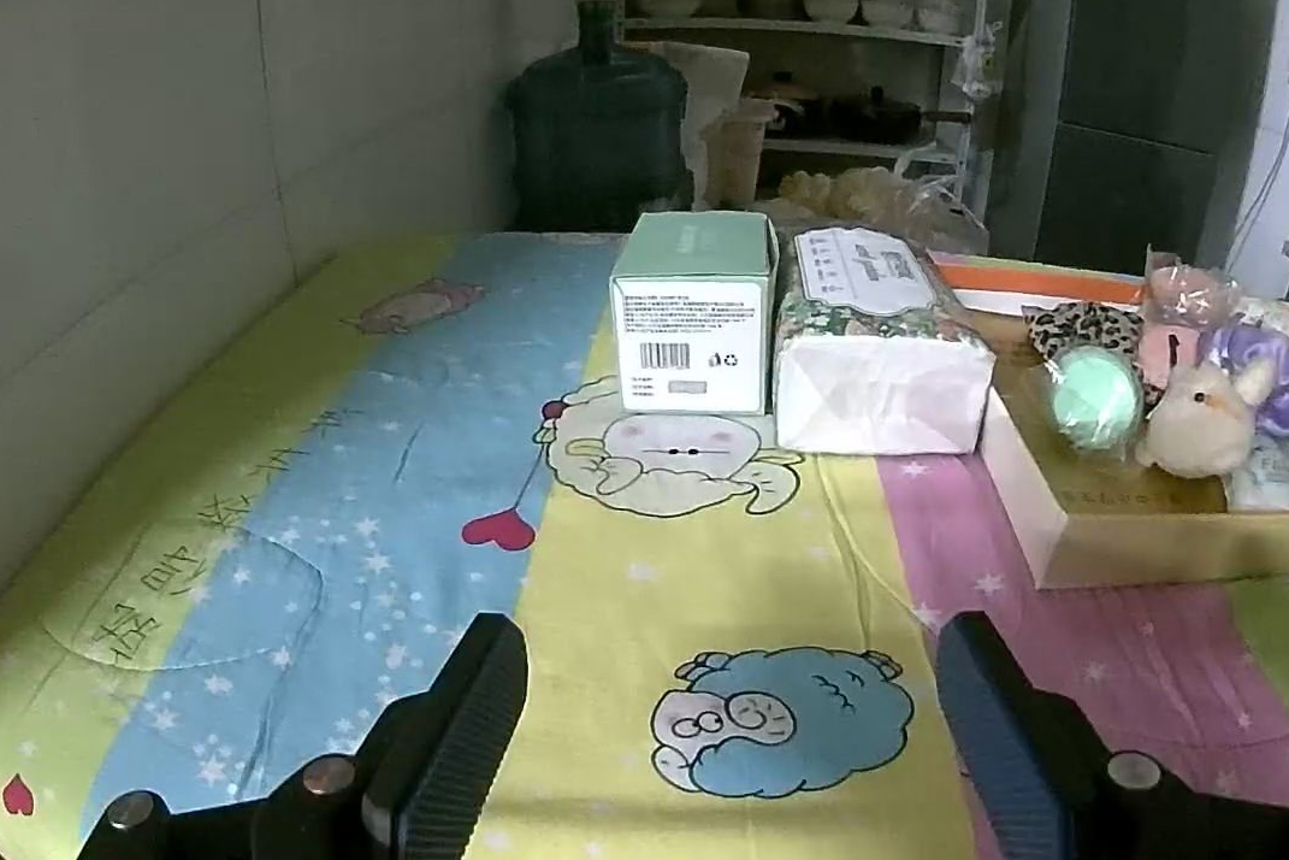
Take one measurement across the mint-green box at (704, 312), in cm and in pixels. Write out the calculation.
Physical size ~ 6.5 cm
Edges: (611, 310), (772, 315)
Apparent size = sqrt((772 - 611)**2 + (315 - 310)**2) = 161 px
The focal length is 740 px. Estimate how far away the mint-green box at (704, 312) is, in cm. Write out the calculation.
Distance from the camera = focal length * physical size / apparent size = 740 * 6.5 / 161 = 29.9 cm
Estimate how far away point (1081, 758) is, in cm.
7.4
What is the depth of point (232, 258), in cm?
39.6
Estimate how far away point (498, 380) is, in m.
0.34
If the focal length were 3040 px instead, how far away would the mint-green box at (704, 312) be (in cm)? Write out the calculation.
Distance from the camera = focal length * physical size / apparent size = 3040 * 6.5 / 161 = 122.7 cm
